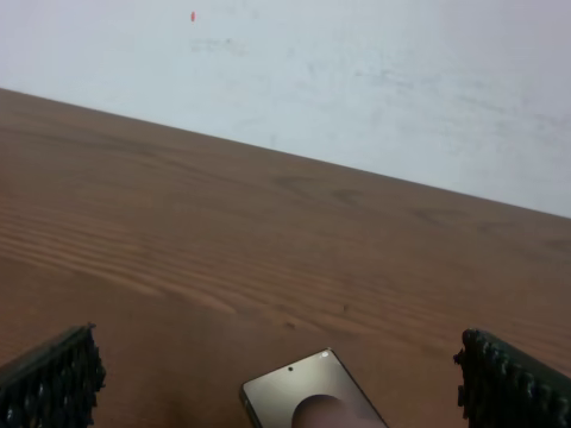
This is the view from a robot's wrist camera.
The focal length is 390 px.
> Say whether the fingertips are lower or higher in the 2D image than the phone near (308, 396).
higher
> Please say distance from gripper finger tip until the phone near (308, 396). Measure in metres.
0.184 m
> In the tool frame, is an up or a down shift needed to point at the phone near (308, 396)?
down
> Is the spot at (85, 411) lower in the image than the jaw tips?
yes
